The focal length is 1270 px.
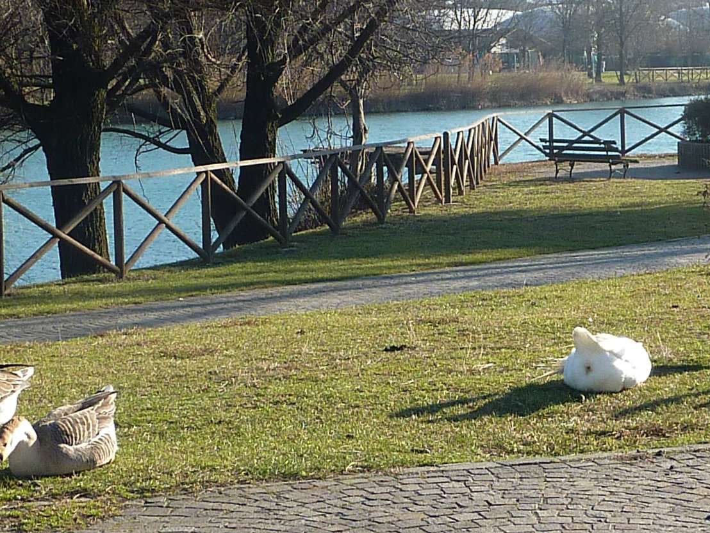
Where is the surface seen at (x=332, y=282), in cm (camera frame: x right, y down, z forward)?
(-24, 17, 1376)

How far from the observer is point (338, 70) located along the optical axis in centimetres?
1994

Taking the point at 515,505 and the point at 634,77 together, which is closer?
the point at 515,505

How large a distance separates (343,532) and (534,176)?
2288cm

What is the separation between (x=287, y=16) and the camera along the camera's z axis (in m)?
17.7

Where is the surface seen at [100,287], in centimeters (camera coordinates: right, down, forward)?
(-278, 22, 1417)

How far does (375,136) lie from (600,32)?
3657 centimetres

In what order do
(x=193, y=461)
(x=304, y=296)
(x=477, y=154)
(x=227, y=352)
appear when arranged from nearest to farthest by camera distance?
(x=193, y=461), (x=227, y=352), (x=304, y=296), (x=477, y=154)

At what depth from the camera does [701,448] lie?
601 cm

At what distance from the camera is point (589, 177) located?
2615 centimetres

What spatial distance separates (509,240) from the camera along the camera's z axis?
1656cm

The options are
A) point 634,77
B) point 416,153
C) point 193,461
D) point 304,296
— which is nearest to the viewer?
point 193,461

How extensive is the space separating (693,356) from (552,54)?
62323mm

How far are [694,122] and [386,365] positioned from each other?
20850mm

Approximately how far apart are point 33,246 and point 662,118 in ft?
107

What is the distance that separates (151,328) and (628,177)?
1653 centimetres

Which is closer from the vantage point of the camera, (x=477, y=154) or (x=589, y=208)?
(x=589, y=208)

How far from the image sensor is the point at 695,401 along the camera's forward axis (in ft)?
22.4

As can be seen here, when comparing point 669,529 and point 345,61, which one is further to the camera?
point 345,61

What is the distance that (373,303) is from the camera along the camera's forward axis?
11842 millimetres

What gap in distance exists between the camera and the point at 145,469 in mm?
6128

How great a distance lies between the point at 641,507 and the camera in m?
5.30

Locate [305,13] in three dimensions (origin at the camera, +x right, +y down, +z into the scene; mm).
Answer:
(-704, -3620, 18149)
